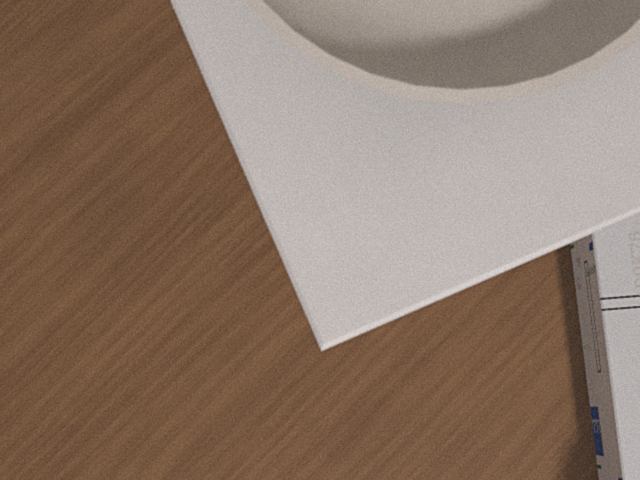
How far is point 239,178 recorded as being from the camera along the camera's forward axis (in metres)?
0.482

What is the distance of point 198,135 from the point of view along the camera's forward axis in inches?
19.10

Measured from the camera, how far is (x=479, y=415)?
46.4cm

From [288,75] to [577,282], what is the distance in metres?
0.272

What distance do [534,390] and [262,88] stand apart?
10.92 inches

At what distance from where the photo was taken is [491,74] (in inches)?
8.66

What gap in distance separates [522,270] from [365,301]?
262 millimetres

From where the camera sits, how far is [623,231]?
439mm

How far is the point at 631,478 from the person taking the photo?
1.386 ft

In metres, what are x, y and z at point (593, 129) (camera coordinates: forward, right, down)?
(0.234, 0.063, -0.026)

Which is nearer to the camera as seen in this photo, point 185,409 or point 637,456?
point 637,456

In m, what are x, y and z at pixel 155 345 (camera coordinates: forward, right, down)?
(0.469, -0.076, 0.049)

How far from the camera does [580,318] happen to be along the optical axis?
0.469 metres

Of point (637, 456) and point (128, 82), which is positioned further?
point (128, 82)

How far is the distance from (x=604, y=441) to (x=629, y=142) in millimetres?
245

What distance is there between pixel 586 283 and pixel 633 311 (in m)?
0.028

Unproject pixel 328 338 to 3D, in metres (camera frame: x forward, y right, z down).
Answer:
(0.226, 0.002, 0.022)

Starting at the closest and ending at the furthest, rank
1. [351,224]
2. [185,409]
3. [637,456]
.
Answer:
[351,224], [637,456], [185,409]

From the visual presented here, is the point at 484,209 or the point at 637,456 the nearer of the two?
the point at 484,209

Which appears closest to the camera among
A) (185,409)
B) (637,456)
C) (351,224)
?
(351,224)

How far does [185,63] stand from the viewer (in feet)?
1.611

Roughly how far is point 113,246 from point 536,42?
0.293 metres

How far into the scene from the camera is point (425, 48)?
9.01 inches
